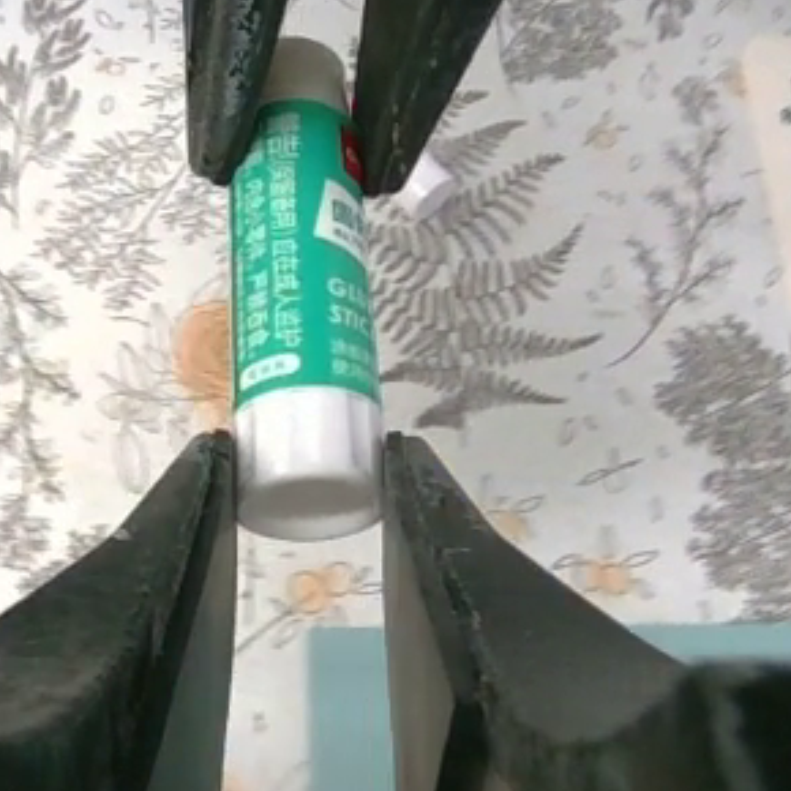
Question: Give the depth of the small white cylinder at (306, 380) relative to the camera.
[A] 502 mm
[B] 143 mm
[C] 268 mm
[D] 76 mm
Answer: [B] 143 mm

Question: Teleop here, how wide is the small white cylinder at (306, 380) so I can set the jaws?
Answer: 17 mm

